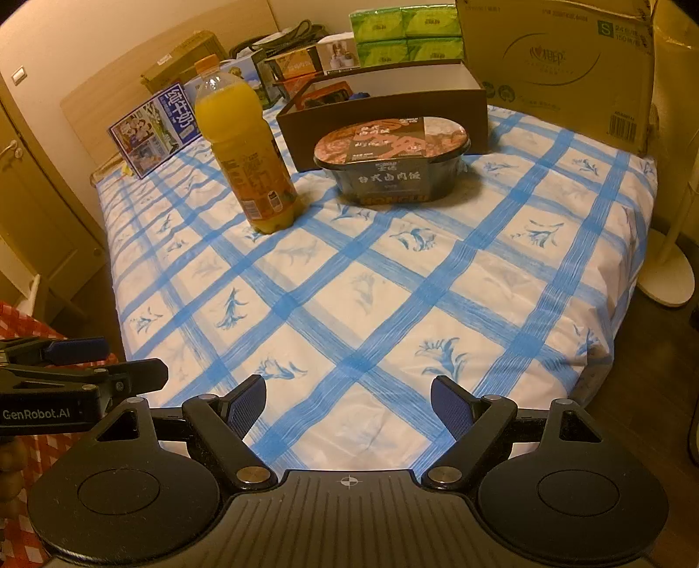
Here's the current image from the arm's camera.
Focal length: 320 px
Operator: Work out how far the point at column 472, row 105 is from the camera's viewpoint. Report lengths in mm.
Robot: That's 404 mm.
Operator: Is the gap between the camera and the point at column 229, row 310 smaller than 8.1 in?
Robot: nope
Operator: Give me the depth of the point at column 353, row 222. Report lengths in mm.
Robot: Maybe 433 mm.
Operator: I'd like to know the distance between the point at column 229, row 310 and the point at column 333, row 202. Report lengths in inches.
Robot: approx 8.6 in
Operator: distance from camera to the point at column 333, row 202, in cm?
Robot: 47.3 cm.
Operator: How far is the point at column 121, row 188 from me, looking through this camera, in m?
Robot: That's 0.881 m.
